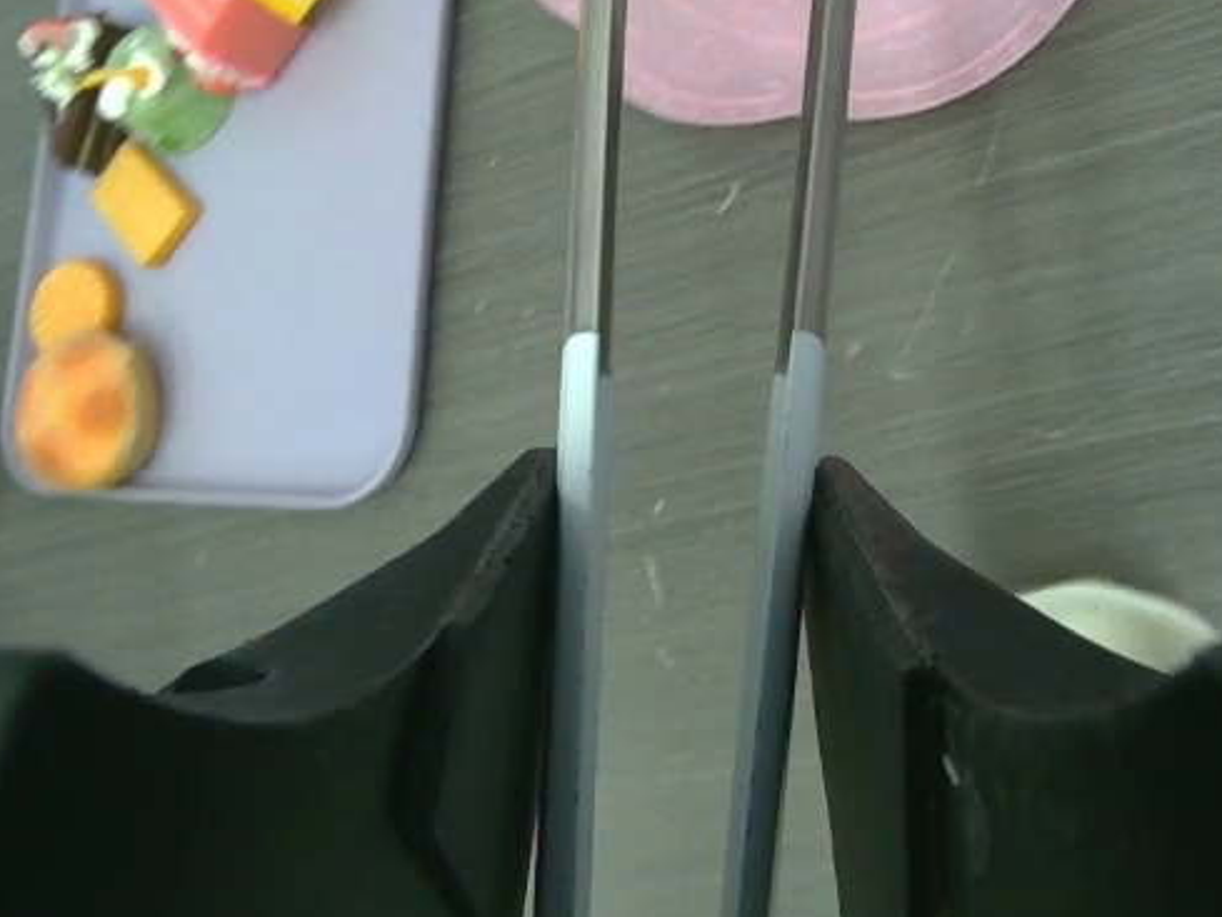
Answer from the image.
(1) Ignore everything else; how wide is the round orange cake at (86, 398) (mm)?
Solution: 57 mm
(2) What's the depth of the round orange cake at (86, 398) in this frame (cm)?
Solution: 43.6 cm
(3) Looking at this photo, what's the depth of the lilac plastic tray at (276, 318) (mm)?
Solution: 451 mm
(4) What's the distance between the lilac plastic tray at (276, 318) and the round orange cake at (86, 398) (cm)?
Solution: 8.1 cm
